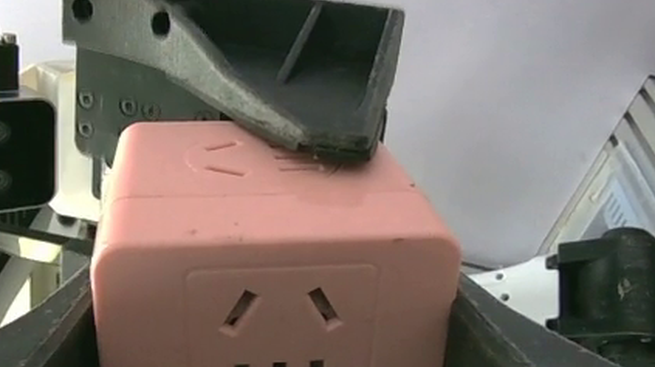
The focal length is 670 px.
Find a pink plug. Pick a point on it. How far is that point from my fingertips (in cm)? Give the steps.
Where the fingertips would meet: at (276, 266), depth ≈ 15.0 cm
Pink plug: at (274, 267), depth ≈ 10.4 cm
Ahead = object depth − fingertip depth = 10.4 − 15.0 = -4.6 cm
Right of the fingertips ≈ 0.0 cm
Down from the fingertips ≈ -0.5 cm
Distance = √(ahead² + right² + down²) = √((-4.6)² + 0.0² + (-0.5)²) = 4.6 cm
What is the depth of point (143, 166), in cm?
12.7
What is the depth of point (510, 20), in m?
0.656
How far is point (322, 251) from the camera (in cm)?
10.5
